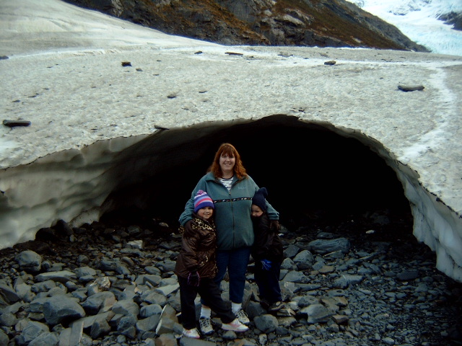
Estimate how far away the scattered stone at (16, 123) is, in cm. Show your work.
Endpoints: (2, 123), (31, 123)
Physical size ≈ 27.3 cm
Size in the image = 31 - 2 = 29 px
Focal length ≈ 430 px
Distance from the camera = focal length × physical size / size in the image = 430 × 27.3 / 29 = 404.8 cm
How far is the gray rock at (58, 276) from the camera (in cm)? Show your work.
Endpoints: (35, 279), (75, 275)
Physical size ≈ 32.9 cm
Size in the image = √((75 - 35)² + (279 - 275)²) = 40 px
Distance from the camera = focal length × physical size / size in the image = 430 × 32.9 / 40 = 353.7 cm
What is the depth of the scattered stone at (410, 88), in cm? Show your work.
Endpoints: (397, 87), (424, 88)
Physical size ≈ 32.4 cm
Size in the image = √((424 - 397)² + (88 - 87)²) = 27 px
Distance from the camera = focal length × physical size / size in the image = 430 × 32.4 / 27 = 516.0 cm
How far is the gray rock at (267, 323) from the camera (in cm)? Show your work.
Endpoints: (253, 323), (278, 323)
Physical size ≈ 17.1 cm
Size in the image = 278 - 253 = 25 px
Distance from the camera = focal length × physical size / size in the image = 430 × 17.1 / 25 = 294.1 cm
